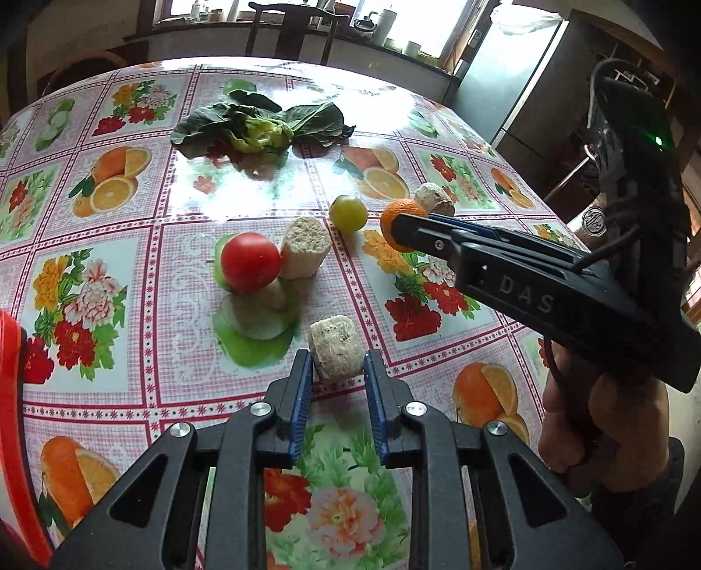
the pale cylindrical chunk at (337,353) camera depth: 11.6 cm.
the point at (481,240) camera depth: 10.2 cm.
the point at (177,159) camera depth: 18.5 cm.
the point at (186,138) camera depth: 19.2 cm.
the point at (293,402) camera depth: 8.3 cm.
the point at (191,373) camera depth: 11.3 cm.
